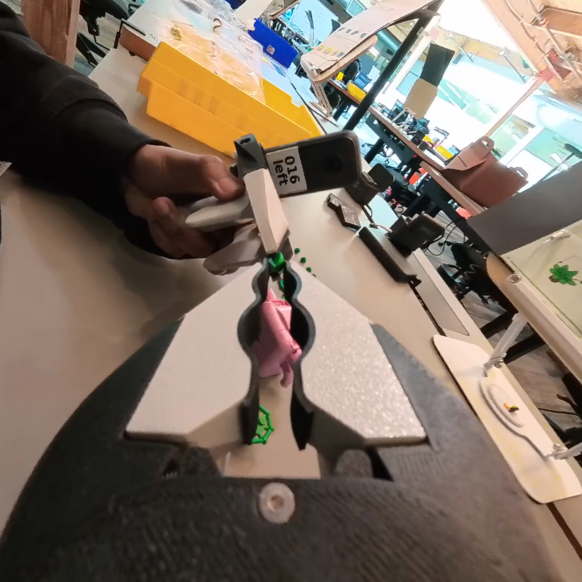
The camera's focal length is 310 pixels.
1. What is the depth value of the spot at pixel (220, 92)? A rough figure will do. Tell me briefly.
It's 0.44 m away.
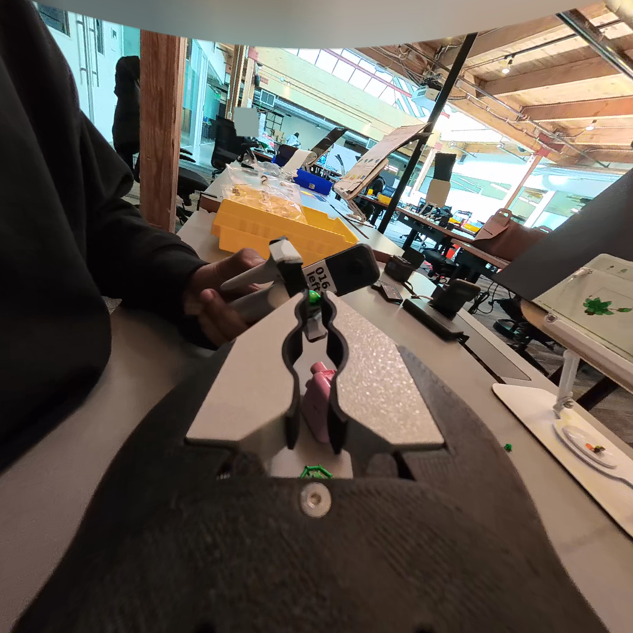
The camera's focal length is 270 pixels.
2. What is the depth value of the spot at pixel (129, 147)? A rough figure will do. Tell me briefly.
It's 1.76 m away.
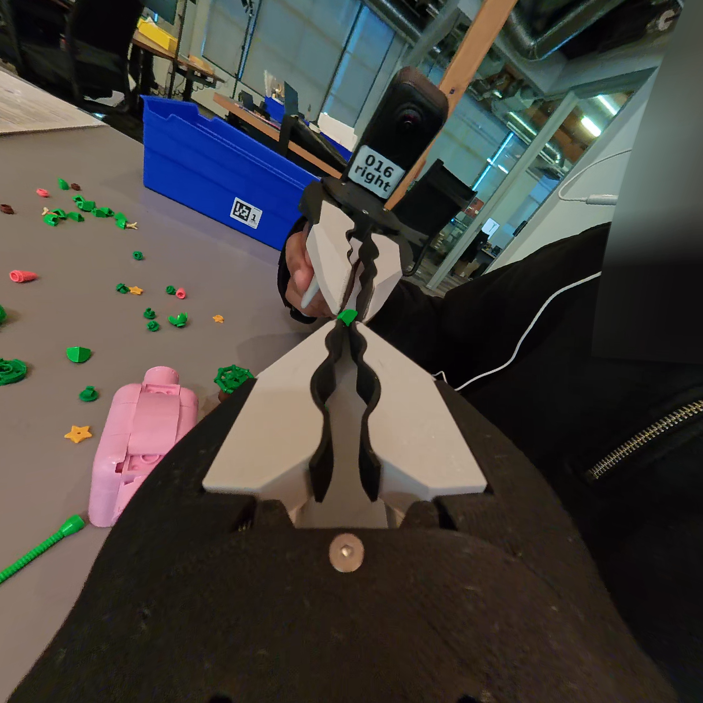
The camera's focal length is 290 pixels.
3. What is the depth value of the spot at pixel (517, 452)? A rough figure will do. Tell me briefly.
It's 0.07 m away.
